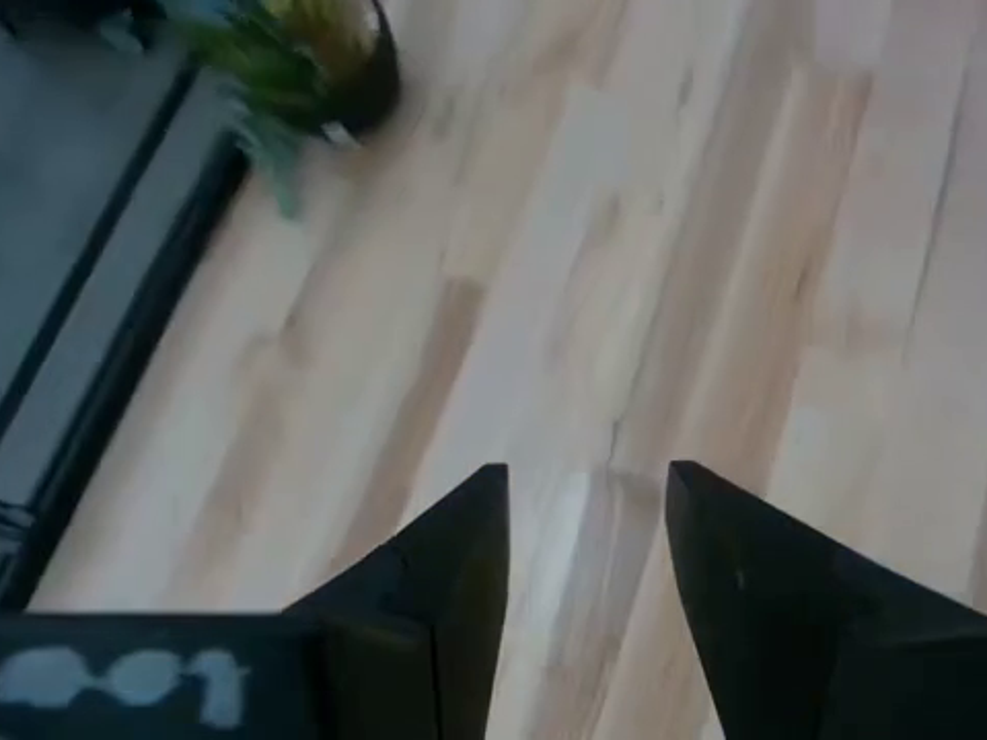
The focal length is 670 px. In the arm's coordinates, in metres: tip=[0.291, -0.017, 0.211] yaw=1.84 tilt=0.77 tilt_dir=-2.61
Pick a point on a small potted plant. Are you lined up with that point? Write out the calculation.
Small potted plant: at (303, 52)
Going straight down, the gripper lands at: (674, 596)
Offset right in the picture ≈ -0.181 m
Offset up in the picture ≈ 0.295 m
Picture right, in the arm's axes = (cos(yaw), sin(yaw)) = (cos(1.84), sin(1.84)) = (-0.266, 0.964)
Picture up, in the arm's axes = (-sin(yaw), cos(yaw)) = (-0.964, -0.266)
Move = offset right × picture right + offset up × picture up = -0.181 × (-0.266, 0.964) + 0.295 × (-0.964, -0.266) = (-0.236, -0.253) m
Target = tip + move = (0.291, -0.017) + (-0.236, -0.253) = (0.055, -0.270) m
Distance to move = √((-0.236)² + (-0.253)²) = 0.346 m
Lined up (within 0.02 m)? 0.346 ≥ 0.02, so no
